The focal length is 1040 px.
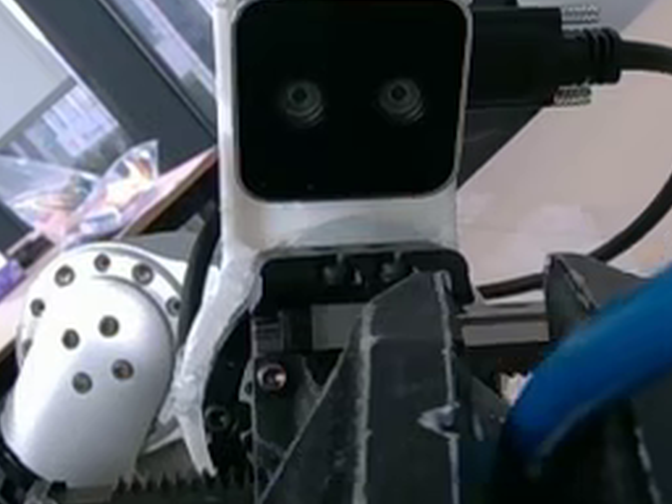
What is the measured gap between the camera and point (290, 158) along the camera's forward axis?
7.47 inches

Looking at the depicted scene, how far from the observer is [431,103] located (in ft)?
0.608

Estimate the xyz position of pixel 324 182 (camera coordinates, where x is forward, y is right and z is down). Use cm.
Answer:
(19.3, -0.2, -1.3)

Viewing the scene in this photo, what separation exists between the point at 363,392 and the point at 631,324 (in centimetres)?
2.2

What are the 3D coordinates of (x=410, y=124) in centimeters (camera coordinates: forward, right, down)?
(18.8, 1.4, -2.3)

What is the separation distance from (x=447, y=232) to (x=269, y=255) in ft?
0.115

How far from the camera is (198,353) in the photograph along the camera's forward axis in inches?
8.47

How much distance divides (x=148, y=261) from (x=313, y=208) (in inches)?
3.65

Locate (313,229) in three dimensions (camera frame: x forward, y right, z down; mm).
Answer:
(198, -4, -4)

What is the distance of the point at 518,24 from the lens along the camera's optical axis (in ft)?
0.669

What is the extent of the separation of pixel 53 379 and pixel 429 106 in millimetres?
137

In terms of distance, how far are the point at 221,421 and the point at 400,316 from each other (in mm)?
140

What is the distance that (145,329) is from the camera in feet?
0.878

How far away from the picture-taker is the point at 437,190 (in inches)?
7.70

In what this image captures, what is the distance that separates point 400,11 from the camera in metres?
0.175

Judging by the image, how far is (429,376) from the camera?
0.075 m

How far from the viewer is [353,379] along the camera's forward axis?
3.01 inches
